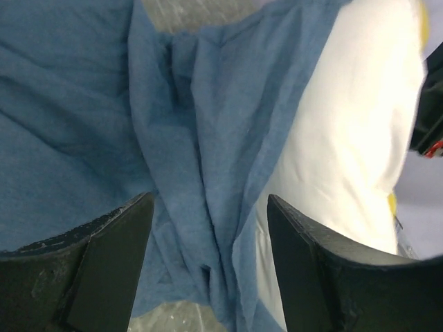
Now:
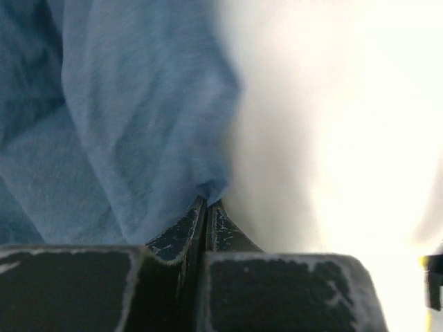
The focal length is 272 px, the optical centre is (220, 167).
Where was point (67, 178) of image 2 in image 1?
[165, 155]
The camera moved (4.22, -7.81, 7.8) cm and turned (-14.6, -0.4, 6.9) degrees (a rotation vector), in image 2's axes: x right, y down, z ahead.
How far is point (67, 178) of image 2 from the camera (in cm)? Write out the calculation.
Match in image 1: (165, 155)
Lens distortion: small
With the camera's turn undone = (165, 155) rotated by (14.6, 0.4, -6.9) degrees = (159, 90)
Parallax in x = 159 - 67 = 92 px
Pixels from centre = 159 - 220 = -61 px
Depth = (focal length × move right - pixels from centre × move ahead) / parallax = (272 × 4.22 - (-61) × 7.8) / 92 = (1147.84 - (-475.8)) / 92 = 1623.64 / 92 = 17.6 cm
